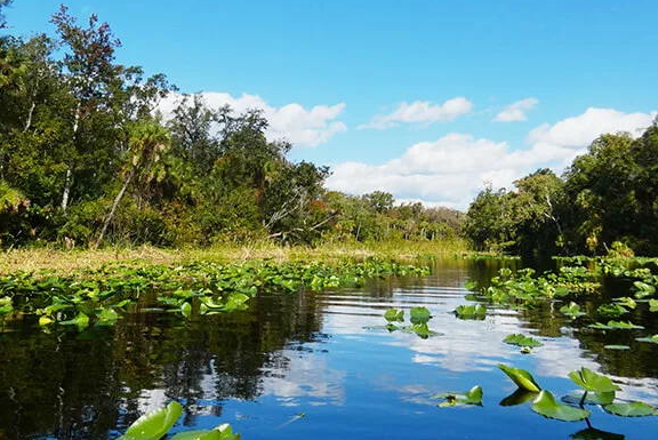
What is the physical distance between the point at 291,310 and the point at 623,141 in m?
45.5

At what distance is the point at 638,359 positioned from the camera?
553 cm

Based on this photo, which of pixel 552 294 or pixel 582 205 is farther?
pixel 582 205

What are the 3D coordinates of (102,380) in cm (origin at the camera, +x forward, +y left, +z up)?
(421, 173, -122)

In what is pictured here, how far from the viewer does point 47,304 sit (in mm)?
8189

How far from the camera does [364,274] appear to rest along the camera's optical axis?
16936mm

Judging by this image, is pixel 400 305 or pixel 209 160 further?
pixel 209 160

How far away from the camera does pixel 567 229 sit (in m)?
50.9

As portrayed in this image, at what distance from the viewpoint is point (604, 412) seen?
3.79 metres

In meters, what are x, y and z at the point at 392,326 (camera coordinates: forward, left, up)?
(7.13, -0.80, -1.35)

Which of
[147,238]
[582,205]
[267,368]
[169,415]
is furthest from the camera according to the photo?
[582,205]

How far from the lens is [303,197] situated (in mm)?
35682

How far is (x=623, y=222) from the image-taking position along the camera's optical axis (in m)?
43.0

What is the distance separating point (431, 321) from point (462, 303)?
256cm

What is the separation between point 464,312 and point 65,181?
20550mm

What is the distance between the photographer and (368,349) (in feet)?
19.3

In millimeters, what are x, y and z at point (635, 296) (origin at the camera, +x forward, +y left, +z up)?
(11505, -6208, -1543)

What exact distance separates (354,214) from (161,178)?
90.6ft

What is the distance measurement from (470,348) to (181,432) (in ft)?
12.5

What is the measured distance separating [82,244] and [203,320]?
1870cm

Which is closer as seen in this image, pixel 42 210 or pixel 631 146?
pixel 42 210

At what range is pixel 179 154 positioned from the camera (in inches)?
1435

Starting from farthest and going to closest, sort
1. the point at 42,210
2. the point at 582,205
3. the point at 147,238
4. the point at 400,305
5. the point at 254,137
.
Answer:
the point at 582,205 > the point at 254,137 > the point at 147,238 > the point at 42,210 > the point at 400,305
